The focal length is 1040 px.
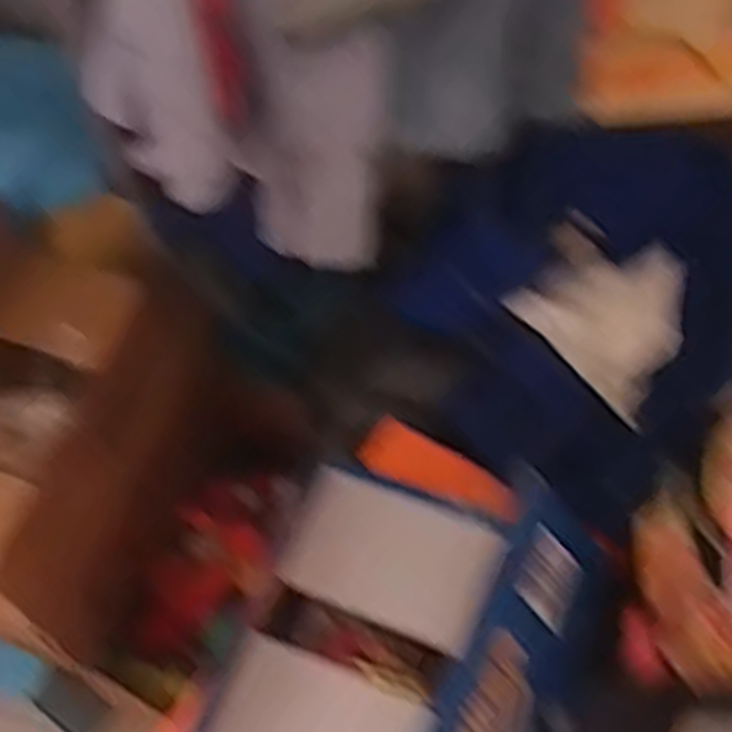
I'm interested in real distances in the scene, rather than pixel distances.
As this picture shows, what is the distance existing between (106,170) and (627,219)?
71.7cm

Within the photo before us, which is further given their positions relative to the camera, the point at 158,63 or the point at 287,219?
the point at 287,219

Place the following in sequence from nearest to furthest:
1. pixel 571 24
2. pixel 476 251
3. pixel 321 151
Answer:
pixel 571 24
pixel 321 151
pixel 476 251

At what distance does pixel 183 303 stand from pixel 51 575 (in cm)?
36.3

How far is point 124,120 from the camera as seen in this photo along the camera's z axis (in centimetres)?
80.6

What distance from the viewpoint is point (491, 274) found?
1018 mm

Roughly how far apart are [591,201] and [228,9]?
402mm

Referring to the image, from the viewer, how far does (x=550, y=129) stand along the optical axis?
0.973 metres

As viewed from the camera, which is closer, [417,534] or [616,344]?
[417,534]

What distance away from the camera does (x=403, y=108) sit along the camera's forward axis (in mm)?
807

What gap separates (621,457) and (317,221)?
354 millimetres

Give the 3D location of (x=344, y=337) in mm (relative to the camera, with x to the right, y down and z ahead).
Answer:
(-24, -31, 1046)

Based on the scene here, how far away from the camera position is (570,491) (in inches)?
38.56

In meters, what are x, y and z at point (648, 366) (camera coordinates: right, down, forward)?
(0.242, -0.002, 0.921)

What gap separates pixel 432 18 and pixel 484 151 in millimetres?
138

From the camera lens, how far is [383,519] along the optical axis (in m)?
0.812

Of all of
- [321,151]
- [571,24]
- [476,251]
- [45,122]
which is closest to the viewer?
[571,24]

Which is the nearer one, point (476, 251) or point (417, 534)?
point (417, 534)

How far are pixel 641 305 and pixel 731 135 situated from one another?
187mm

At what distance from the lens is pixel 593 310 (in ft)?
3.031

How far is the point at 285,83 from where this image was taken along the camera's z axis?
2.648 ft

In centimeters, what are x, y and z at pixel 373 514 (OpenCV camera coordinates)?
(0.3, 11.3, 81.3)

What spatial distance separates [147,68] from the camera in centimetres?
77.0
